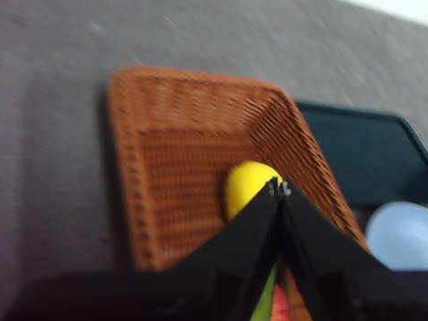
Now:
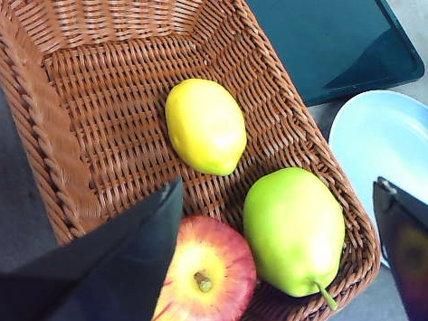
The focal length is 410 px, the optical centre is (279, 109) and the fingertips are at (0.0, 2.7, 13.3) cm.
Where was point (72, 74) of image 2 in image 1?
[156, 149]
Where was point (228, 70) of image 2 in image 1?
[279, 165]
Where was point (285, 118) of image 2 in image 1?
[326, 209]
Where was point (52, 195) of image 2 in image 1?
[138, 228]
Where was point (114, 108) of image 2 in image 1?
[183, 181]
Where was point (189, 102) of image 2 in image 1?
[250, 178]
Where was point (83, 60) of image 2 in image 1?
[166, 140]
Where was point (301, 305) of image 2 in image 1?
out of view
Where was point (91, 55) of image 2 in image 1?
[173, 137]
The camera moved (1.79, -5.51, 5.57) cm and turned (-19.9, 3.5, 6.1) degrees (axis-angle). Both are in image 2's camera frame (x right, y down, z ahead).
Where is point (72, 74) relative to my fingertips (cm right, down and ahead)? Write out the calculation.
Match in image 1: (156, 149)
Lens distortion: small
Corrected for the turn = (156, 149) rotated by (19.9, -3.5, -6.1) degrees = (122, 19)
Disparity in y = 19 - 74 = -55 px
Pixels from centre = 19 - 109 = -90 px
Depth = (focal length * move down - pixels from centre * move ahead) / disparity = (410 * (-5.51) - (-90) * 5.57) / (-55) = (-2259.1 - (-501.3)) / (-55) = -1757.8 / (-55) = 32.0 cm
Right of the camera ~ -16.0 cm
Down from the camera ~ -2.7 cm
From the fingertips = (right, down, depth) - fingertips = (-16.0, -2.7, 32.0) - (0.0, 2.7, 13.3) = (-16.0, -5.4, 18.7) cm
Between the fingers? no
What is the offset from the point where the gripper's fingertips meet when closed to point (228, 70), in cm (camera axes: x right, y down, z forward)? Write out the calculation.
Match in image 1: (279, 165)
Lens distortion: small
Corrected for the turn = (279, 165) rotated by (19.9, -3.5, -6.1) degrees = (252, 22)
Disparity in y = 22 - 70 = -48 px
Pixels from centre = 22 - 109 = -87 px
Depth = (focal length * move down - pixels from centre * move ahead) / disparity = (410 * (-5.51) - (-87) * 5.57) / (-48) = (-2259.1 - (-484.59)) / (-48) = -1774.51 / (-48) = 37.0 cm
Right of the camera = (x - centre x) * depth / focal length = (228 - 279) * 37.0 / 410 = -4.6 cm
Down from the camera = (y - centre y) * depth / focal length = (70 - 109) * 37.0 / 410 = -3.5 cm
From the fingertips = (right, down, depth) - fingertips = (-4.6, -3.5, 37.0) - (0.0, 2.7, 13.3) = (-4.6, -6.2, 23.7) cm
Between the fingers? no
